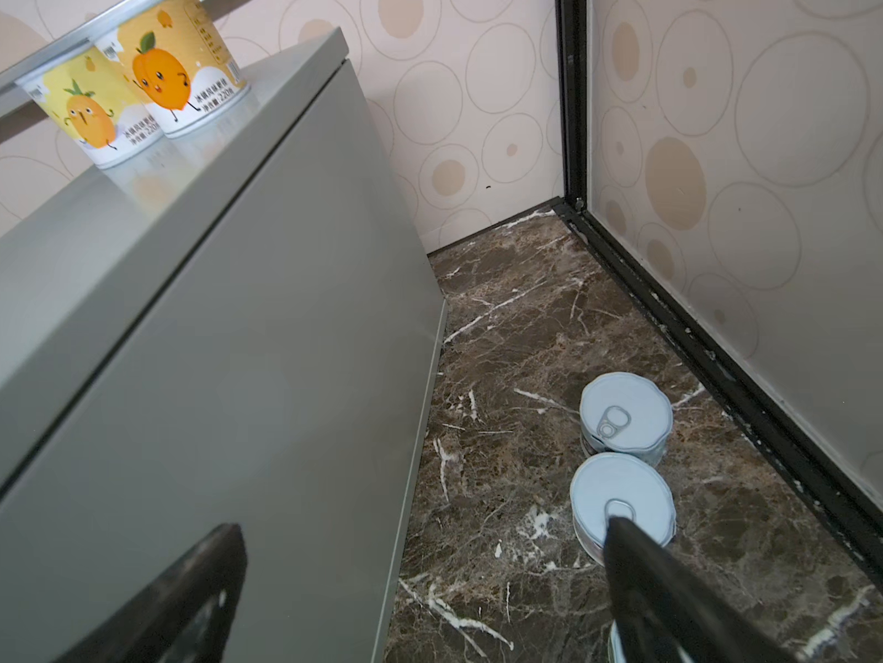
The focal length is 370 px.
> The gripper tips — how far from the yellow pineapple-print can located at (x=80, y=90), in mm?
355 millimetres, roughly.
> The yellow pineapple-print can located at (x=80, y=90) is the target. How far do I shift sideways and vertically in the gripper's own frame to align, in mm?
Go 236 millimetres to the left and 110 millimetres up.
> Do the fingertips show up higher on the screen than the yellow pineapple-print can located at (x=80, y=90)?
No.
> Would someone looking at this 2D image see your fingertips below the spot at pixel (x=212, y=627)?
No.
